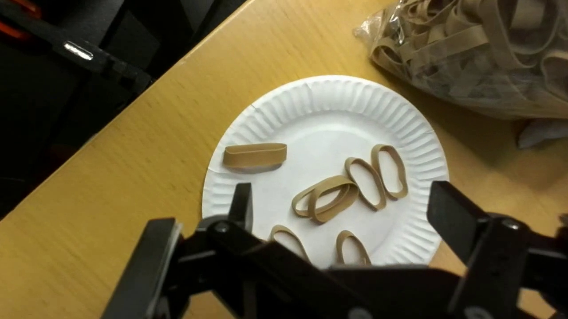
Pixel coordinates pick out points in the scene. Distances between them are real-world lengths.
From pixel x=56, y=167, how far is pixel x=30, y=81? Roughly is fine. The distance from pixel x=56, y=167 to pixel x=30, y=81 is 7 cm.
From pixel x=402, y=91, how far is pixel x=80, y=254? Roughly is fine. The distance from pixel x=402, y=91 to pixel x=80, y=254 is 32 cm.
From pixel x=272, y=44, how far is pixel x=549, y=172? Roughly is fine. The distance from pixel x=272, y=44 to pixel x=549, y=172 is 31 cm.
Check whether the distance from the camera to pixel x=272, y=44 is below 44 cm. Yes.
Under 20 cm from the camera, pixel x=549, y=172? No.
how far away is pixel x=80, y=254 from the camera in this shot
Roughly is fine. Measured from the camera, pixel x=80, y=254 is 27 cm away.
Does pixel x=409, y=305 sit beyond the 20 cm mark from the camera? No.
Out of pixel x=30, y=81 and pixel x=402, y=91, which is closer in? Pixel x=30, y=81 and pixel x=402, y=91 differ in depth, and the closer of them is pixel x=30, y=81.
